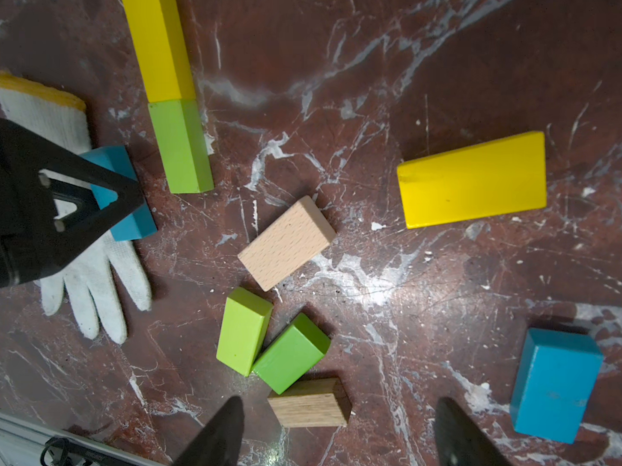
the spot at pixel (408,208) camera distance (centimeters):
14
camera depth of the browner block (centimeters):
21
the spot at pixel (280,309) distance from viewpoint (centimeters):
21
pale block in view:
yes
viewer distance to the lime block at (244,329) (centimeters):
21
